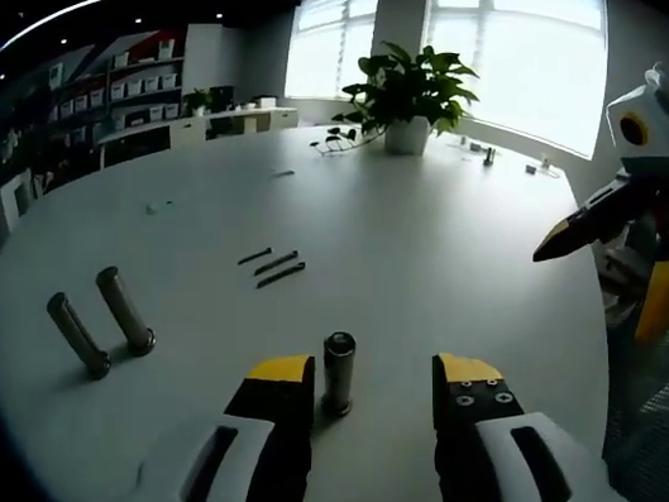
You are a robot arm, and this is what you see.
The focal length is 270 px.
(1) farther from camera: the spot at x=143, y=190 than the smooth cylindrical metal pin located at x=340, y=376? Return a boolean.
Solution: true
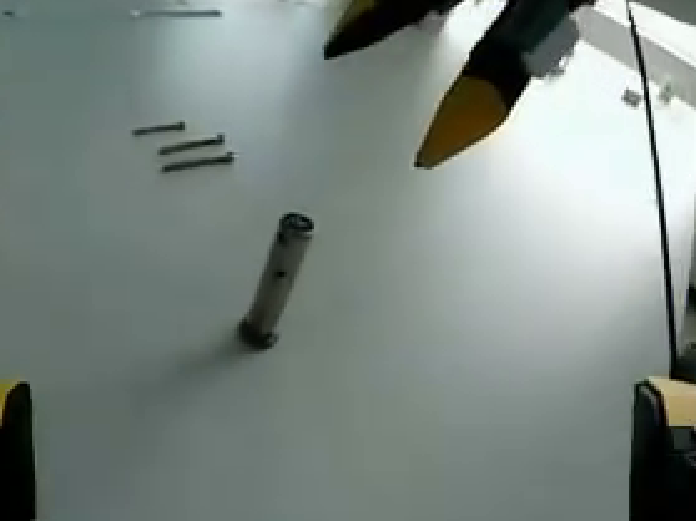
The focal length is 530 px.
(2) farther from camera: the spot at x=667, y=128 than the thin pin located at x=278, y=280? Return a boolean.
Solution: true
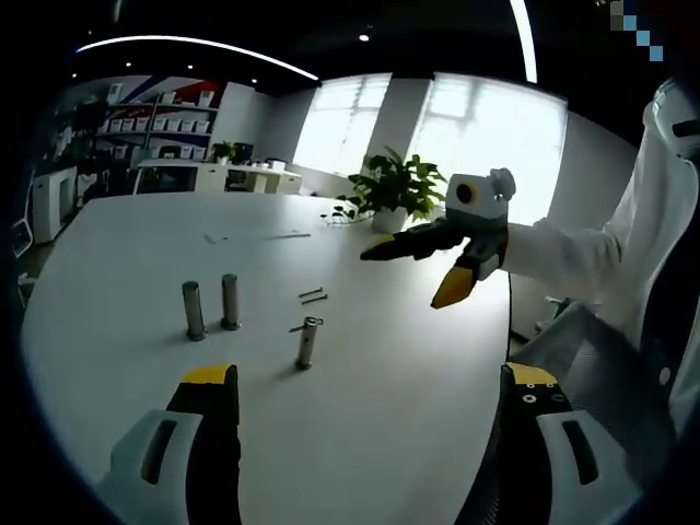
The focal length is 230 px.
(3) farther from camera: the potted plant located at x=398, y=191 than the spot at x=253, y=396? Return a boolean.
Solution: true
